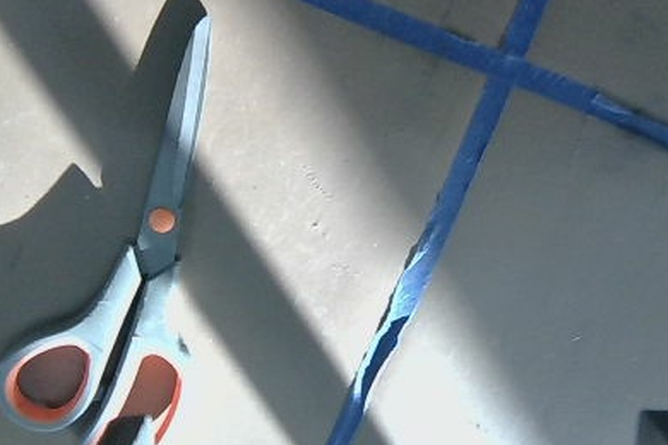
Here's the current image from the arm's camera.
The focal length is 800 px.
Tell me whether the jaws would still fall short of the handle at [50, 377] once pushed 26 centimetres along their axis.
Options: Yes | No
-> No
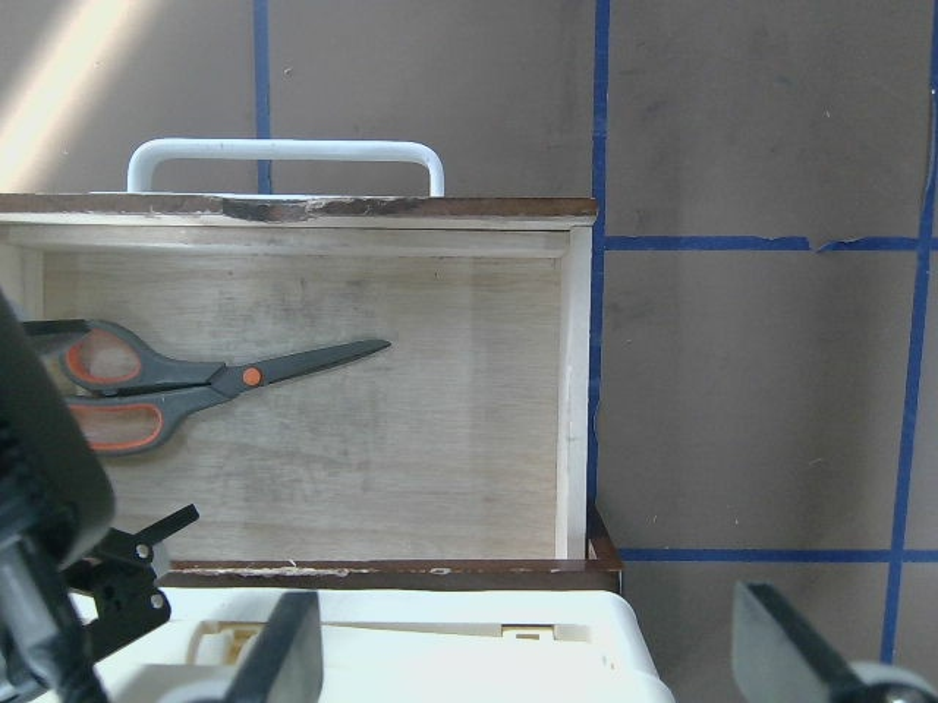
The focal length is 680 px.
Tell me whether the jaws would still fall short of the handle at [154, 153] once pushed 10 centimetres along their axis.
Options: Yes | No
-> Yes
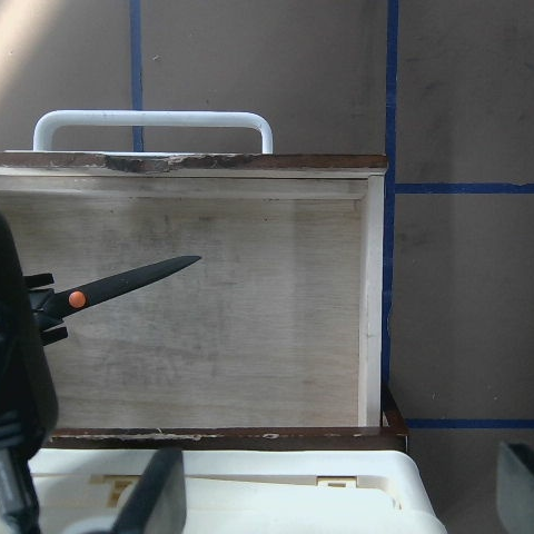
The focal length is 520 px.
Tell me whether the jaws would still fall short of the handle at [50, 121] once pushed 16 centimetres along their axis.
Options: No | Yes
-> Yes
